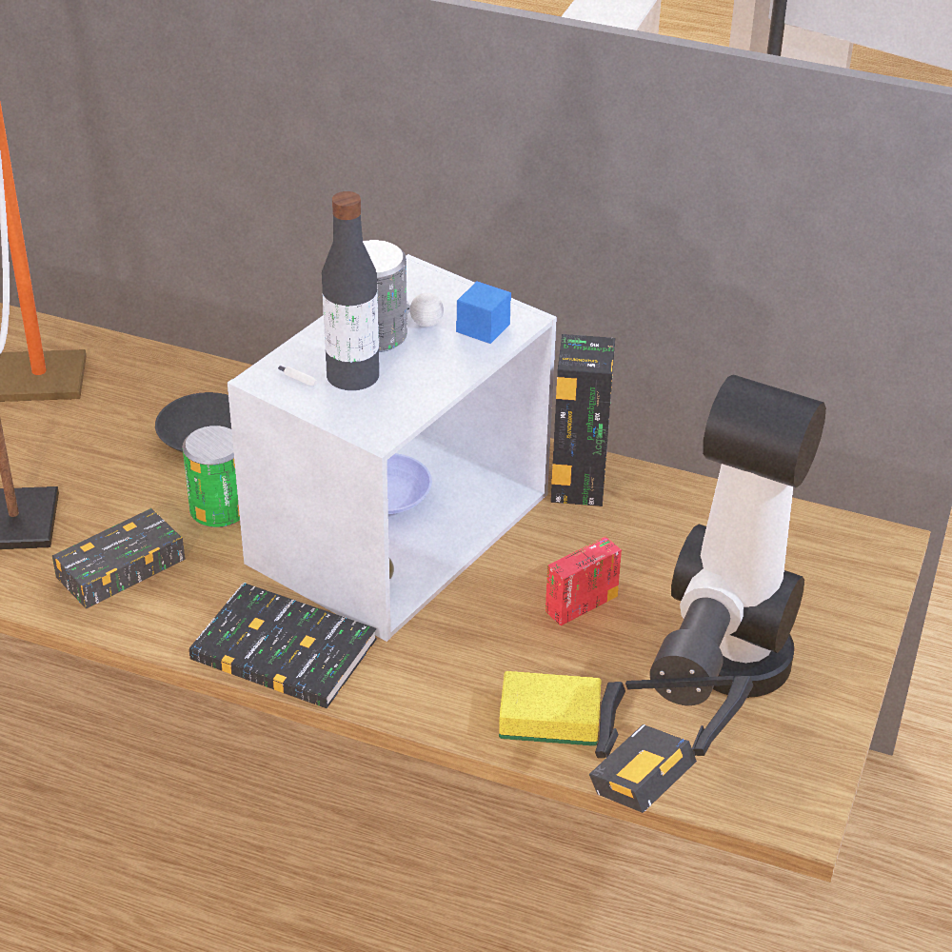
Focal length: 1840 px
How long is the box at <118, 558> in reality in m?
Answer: 0.15
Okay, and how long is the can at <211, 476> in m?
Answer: 0.13
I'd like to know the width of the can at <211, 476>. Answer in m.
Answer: 0.06
